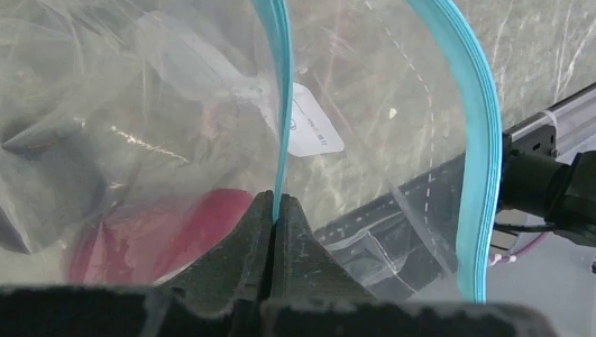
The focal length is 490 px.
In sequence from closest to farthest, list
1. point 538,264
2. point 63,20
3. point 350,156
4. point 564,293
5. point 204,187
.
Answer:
1. point 63,20
2. point 204,187
3. point 350,156
4. point 538,264
5. point 564,293

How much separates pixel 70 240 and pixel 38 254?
1.8 cm

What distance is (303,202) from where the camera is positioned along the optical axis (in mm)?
394

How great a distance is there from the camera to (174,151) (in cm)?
32.5

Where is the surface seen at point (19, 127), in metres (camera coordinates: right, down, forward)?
(-0.154, -0.023, 0.266)

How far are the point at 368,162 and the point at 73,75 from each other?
9.79 inches

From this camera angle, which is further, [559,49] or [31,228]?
[559,49]

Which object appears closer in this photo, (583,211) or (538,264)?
(583,211)

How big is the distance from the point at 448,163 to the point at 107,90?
0.34 meters

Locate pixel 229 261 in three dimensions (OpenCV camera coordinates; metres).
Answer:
(-0.013, 0.017, 0.092)

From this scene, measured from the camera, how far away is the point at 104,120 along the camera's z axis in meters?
0.29

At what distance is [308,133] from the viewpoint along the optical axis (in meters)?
0.38

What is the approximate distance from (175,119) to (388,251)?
24.9 centimetres

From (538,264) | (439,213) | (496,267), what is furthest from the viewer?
(538,264)

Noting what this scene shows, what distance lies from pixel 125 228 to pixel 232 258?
0.25 m

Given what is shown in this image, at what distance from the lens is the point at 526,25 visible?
0.52 meters

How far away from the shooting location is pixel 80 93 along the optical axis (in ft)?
0.92

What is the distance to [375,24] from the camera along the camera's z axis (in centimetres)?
39.5

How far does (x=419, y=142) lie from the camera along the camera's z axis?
0.46 metres

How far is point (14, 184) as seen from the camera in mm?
271

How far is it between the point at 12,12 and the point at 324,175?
0.806ft

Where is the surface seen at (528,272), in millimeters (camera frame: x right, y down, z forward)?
(305, 137, 643)

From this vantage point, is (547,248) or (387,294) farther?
(547,248)
